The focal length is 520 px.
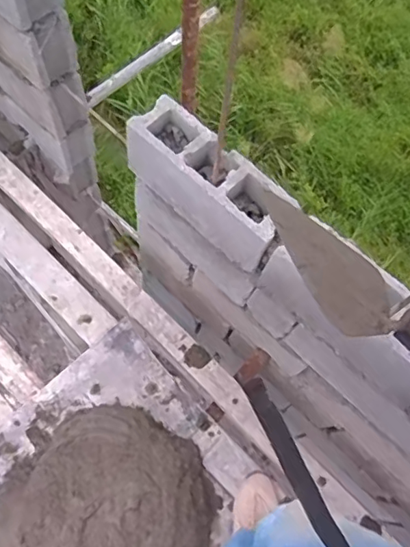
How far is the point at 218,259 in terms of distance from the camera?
4.527 ft

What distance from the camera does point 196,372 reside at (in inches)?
63.49

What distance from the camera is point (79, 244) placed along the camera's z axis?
1736 mm

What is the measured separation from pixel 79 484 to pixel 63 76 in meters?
1.115

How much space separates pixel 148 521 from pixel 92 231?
167.5 centimetres

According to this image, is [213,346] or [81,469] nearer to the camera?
[81,469]

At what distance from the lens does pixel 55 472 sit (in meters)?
1.426

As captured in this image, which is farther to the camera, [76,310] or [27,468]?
[76,310]

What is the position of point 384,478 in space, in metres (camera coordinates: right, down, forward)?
(0.588, 0.669, 1.785)

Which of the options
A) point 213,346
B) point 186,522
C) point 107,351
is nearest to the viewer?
point 186,522

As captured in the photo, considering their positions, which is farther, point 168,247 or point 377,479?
point 377,479

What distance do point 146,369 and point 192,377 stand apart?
14.1cm

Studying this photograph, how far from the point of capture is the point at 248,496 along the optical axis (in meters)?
1.454

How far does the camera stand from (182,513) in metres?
1.382

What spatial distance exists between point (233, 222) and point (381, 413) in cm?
63.4

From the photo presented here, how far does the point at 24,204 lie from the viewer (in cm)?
178.1

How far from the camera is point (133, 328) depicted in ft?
5.264

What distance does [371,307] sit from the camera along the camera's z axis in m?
0.520

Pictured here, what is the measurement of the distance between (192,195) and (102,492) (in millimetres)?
778

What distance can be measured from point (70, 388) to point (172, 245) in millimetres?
510

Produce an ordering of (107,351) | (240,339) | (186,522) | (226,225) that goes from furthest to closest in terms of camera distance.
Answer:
(240,339), (107,351), (186,522), (226,225)

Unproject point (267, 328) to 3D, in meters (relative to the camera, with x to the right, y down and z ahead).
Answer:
(0.177, 0.153, 1.493)

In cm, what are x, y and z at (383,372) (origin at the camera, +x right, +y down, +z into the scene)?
(38.7, 21.1, 116.2)
